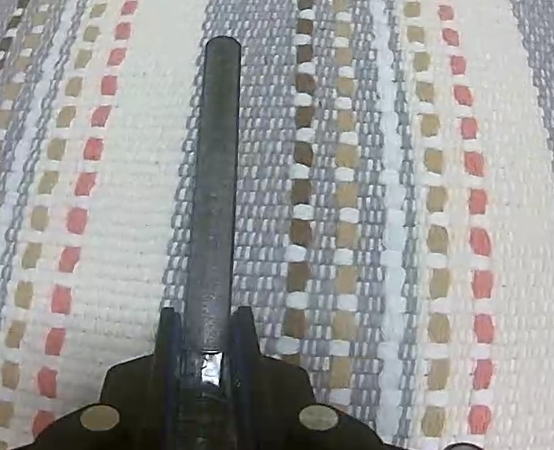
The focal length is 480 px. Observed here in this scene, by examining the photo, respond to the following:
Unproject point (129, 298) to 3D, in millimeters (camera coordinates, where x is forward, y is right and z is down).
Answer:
(135, -43, 22)

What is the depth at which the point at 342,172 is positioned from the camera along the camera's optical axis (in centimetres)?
14.6

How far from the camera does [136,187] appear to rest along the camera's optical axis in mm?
147

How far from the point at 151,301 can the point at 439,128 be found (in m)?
0.105

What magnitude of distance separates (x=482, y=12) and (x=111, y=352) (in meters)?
0.180

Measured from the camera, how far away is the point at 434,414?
0.122 metres

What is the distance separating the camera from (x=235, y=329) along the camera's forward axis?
117 millimetres

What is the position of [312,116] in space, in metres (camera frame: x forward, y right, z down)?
(0.153, 0.012, -0.034)

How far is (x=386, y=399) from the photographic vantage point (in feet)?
0.407

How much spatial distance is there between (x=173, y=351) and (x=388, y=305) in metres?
0.061

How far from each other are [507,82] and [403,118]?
1.82 inches

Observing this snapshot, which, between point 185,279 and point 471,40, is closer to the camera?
point 185,279

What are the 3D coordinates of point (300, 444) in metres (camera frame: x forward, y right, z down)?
(0.078, 0.005, 0.038)

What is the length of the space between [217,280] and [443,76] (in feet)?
0.339

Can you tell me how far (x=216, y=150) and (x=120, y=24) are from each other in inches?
2.87

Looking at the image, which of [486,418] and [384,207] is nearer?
[486,418]

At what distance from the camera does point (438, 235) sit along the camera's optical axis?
0.139 meters

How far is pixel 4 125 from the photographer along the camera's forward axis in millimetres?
158

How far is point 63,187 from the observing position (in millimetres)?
148

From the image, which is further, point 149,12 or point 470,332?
point 149,12

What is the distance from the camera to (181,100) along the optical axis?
0.157 metres

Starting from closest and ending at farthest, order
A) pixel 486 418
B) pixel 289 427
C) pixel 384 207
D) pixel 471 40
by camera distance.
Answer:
pixel 289 427 → pixel 486 418 → pixel 384 207 → pixel 471 40

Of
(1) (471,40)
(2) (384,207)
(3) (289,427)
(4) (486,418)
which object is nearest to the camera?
(3) (289,427)
